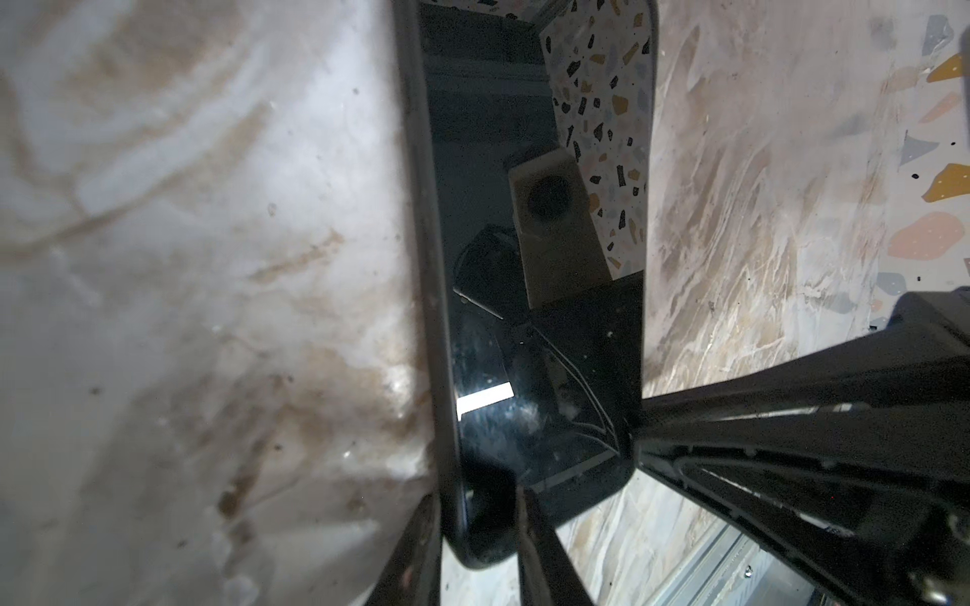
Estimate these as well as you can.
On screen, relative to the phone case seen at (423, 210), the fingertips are lower.
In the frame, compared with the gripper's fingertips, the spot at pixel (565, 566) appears lower.
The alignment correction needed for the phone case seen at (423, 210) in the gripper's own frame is 12 millimetres left and 73 millimetres up.
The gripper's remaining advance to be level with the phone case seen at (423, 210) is 21 millimetres.
